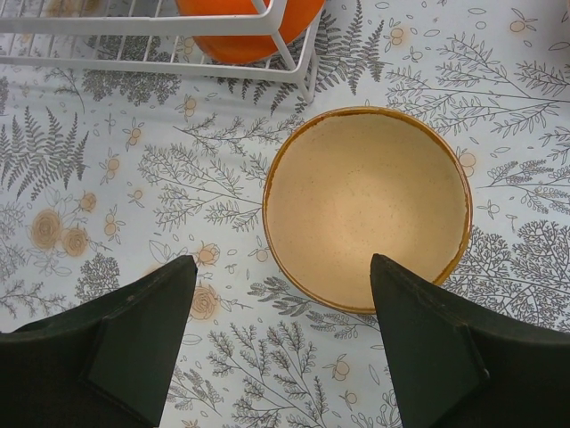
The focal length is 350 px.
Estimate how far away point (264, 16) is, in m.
0.168
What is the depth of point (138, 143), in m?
0.320
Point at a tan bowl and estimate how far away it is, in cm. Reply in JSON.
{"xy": [365, 182], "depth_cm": 21.9}
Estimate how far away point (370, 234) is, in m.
0.222
